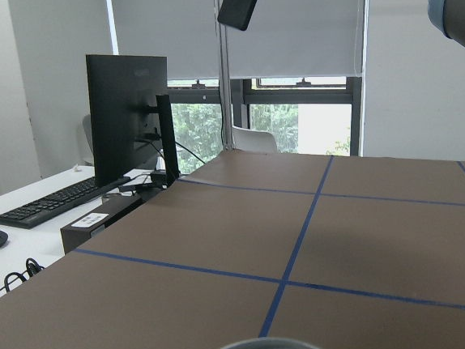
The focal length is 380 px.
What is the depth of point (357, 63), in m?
2.33
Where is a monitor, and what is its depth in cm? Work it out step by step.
Pixel: (125, 83)
Endpoints: (127, 55), (134, 168)
Apparent size = sqrt((134 - 127)^2 + (168 - 55)^2) = 113 px
Actual size ≈ 31.1 cm
Distance = focal length * actual size / apparent size = 380 * 31.1 / 113 = 104.6 cm
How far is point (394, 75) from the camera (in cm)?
219.7
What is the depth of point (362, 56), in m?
2.31
